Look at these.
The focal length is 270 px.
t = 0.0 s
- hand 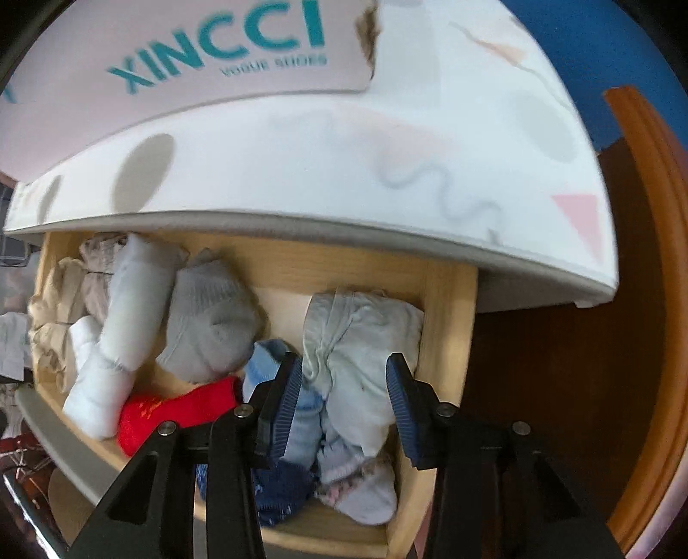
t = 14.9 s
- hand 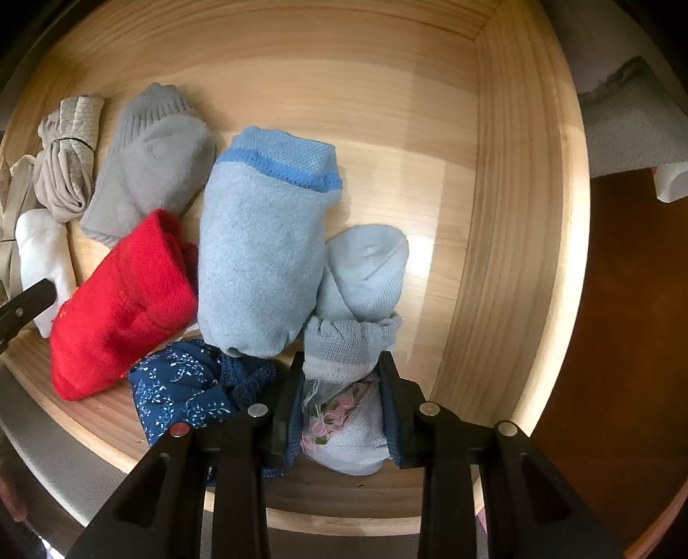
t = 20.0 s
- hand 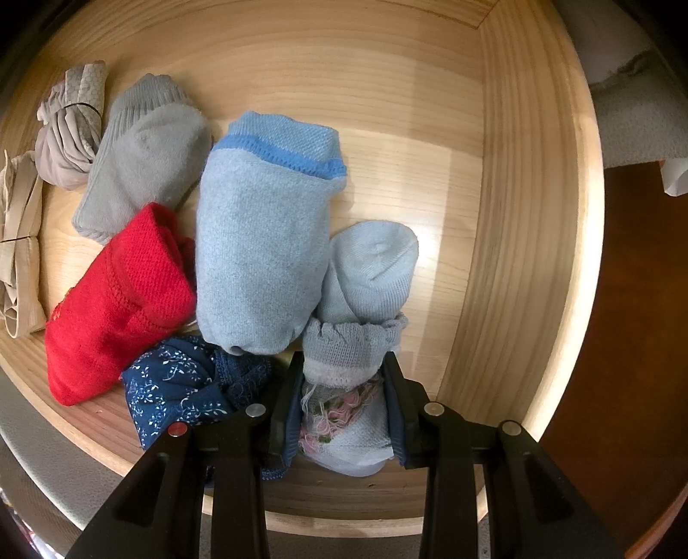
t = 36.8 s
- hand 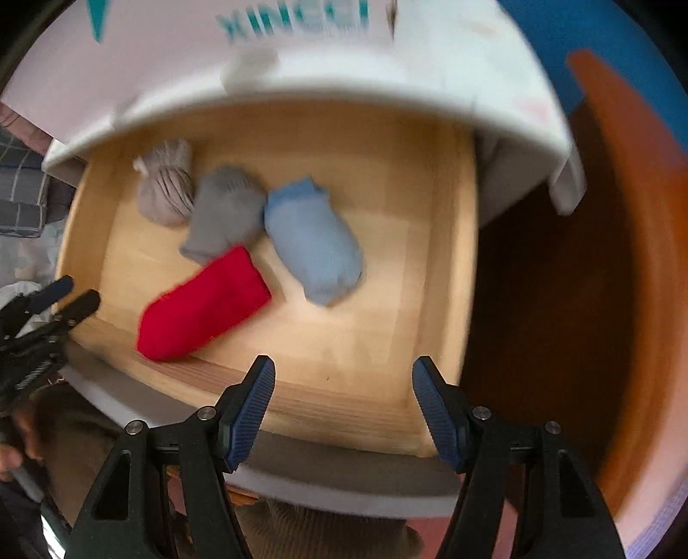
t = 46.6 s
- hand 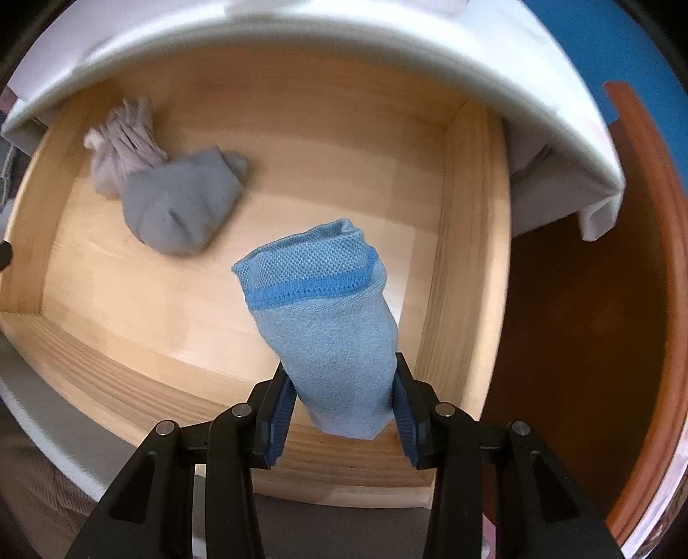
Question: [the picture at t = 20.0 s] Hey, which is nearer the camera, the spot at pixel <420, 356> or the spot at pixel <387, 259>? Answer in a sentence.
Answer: It's the spot at pixel <387, 259>.

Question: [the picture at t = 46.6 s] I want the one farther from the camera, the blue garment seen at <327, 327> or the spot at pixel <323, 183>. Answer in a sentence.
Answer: The spot at pixel <323, 183>, it's more distant.

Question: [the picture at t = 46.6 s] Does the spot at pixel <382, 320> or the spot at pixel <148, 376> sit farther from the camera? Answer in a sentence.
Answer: The spot at pixel <148, 376> sits farther back.

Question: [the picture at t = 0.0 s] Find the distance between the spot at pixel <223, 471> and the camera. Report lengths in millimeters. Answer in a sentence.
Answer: I'd estimate 47 millimetres.

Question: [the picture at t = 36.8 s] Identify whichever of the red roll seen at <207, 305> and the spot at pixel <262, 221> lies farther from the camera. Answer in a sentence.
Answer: It's the spot at pixel <262, 221>.

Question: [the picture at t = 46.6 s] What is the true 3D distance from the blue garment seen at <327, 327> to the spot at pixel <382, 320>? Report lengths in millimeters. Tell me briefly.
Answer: approx 19 millimetres

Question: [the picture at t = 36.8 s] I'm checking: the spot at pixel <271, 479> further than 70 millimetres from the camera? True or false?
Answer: True.

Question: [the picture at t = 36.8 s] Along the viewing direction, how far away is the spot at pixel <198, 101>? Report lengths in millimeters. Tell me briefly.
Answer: Approximately 89 millimetres.

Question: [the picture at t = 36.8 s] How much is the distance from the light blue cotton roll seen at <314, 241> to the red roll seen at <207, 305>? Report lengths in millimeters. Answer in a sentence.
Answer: The distance is about 88 millimetres.

